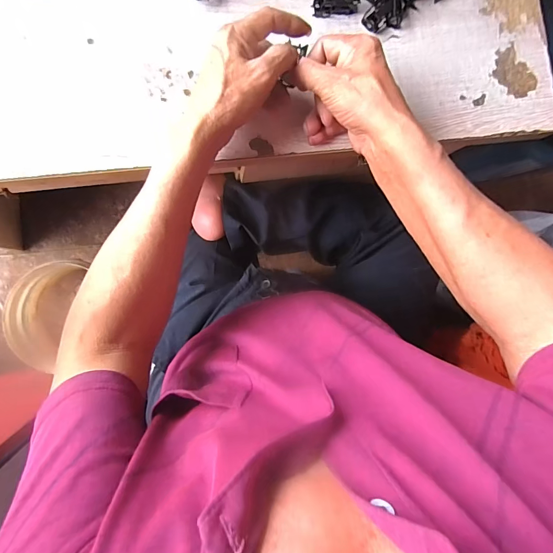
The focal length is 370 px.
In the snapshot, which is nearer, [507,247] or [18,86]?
[507,247]

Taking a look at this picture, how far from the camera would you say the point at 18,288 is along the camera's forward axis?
846 mm

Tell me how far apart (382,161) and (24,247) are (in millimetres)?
1087

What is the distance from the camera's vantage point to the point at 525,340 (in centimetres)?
31.4

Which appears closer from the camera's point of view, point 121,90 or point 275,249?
point 121,90

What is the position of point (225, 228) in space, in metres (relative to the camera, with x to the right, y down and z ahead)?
(-0.079, -0.073, 0.548)

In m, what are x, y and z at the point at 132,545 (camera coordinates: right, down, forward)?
(-0.073, 0.133, 0.184)

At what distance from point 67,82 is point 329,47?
10.45 inches

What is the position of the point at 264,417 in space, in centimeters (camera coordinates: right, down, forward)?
(-1.0, 9.5, 25.7)

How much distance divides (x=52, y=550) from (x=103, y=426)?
2.84 inches

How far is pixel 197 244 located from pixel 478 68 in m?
0.42

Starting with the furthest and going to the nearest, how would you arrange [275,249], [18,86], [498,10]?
[275,249] → [498,10] → [18,86]

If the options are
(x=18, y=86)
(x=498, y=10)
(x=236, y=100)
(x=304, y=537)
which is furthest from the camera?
(x=498, y=10)

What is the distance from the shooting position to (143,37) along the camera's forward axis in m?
0.36

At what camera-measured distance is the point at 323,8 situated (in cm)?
39.4

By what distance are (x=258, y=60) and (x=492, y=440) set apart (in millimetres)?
317

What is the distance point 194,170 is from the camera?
0.32m

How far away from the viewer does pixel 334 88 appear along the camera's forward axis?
12.68 inches

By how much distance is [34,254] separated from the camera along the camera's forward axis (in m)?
1.03

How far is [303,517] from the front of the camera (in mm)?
190

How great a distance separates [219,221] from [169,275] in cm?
22.8

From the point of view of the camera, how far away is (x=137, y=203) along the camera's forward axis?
12.62 inches
